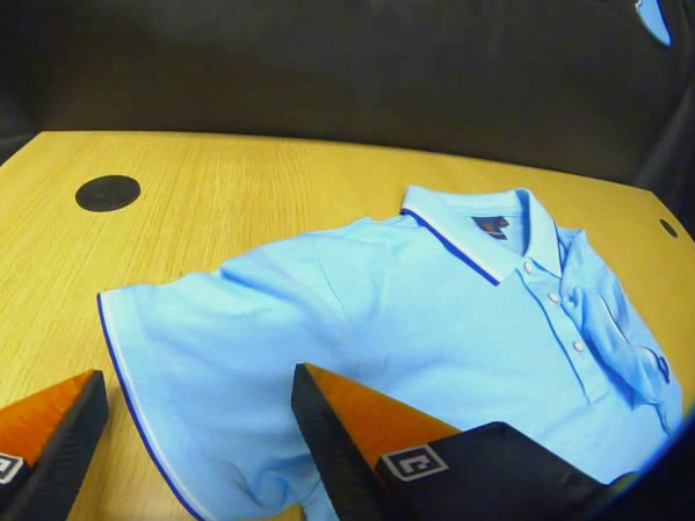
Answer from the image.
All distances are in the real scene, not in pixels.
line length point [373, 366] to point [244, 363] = 65 millimeters.
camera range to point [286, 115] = 344 millimeters.
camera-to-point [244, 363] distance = 158 millimeters.
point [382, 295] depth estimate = 220 millimeters.
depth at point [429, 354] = 197 millimeters.
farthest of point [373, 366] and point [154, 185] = Point [154, 185].
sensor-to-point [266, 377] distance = 157 millimeters.
